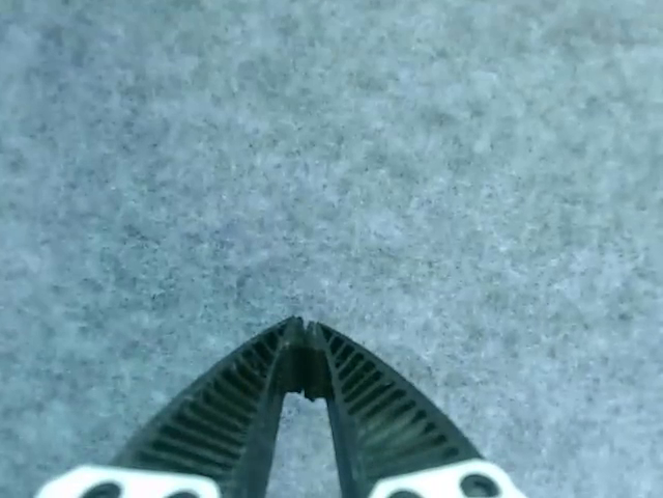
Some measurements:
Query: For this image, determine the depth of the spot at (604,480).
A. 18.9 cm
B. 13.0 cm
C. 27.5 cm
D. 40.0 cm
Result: B.
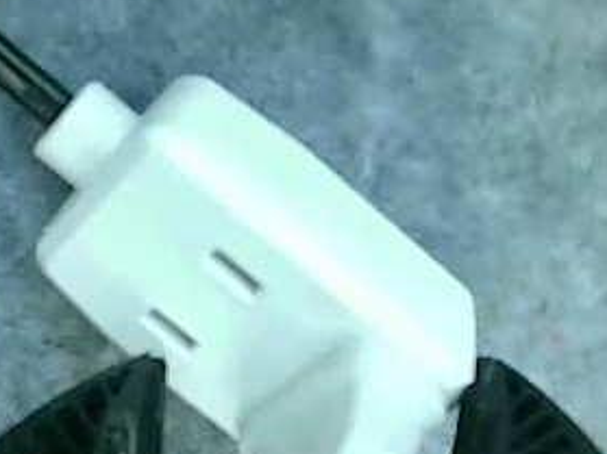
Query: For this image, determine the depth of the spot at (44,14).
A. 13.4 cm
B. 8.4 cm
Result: B.
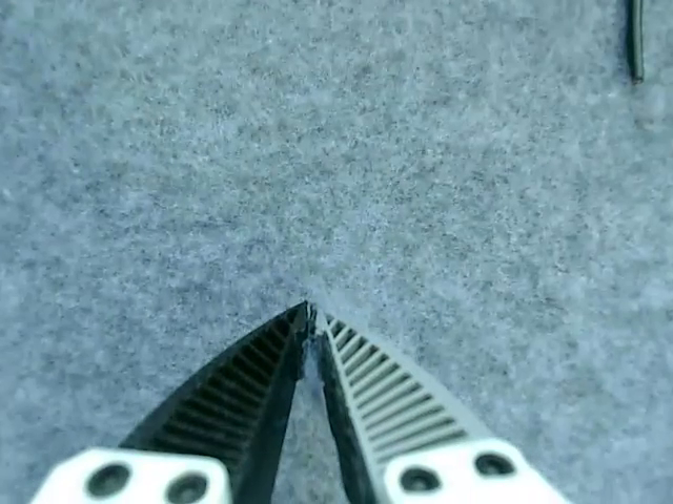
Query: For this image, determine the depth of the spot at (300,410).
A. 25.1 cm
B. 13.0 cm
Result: B.
